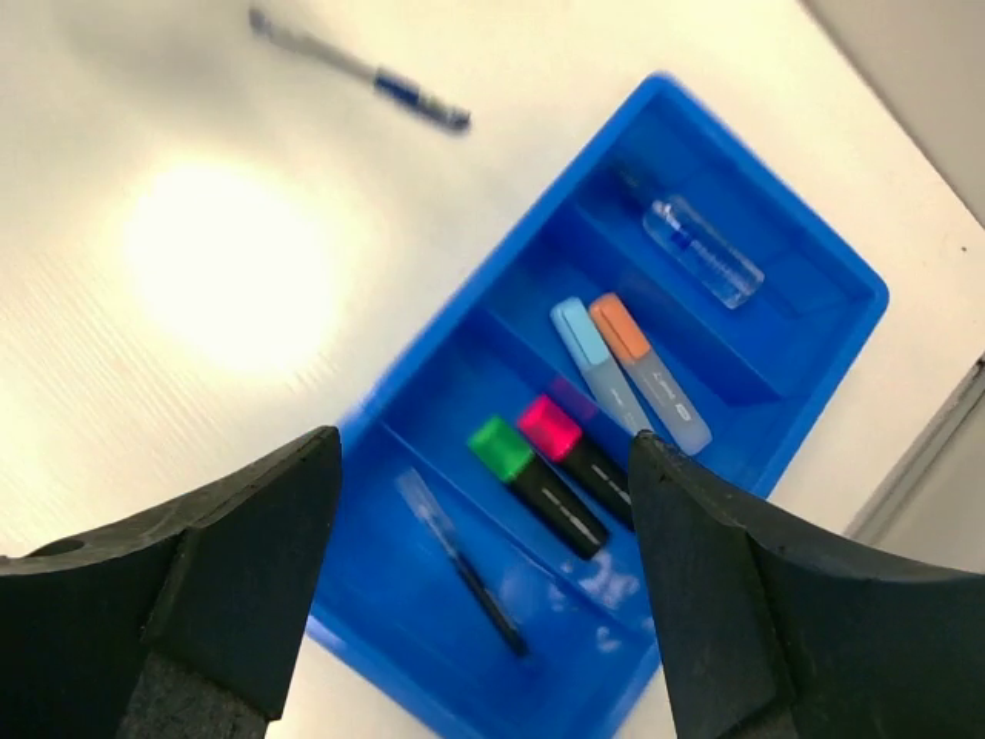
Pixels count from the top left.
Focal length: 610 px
How wide is the green cap, so I know how far to open the claw (cm)? A rough figure will do.
Answer:
3 cm
What is the depth value of the blue tray (cm)? A rough figure will do.
Answer:
42 cm
What's the distance from my viewpoint to the green cap (cm)? A rough figure will do.
Answer:
36 cm
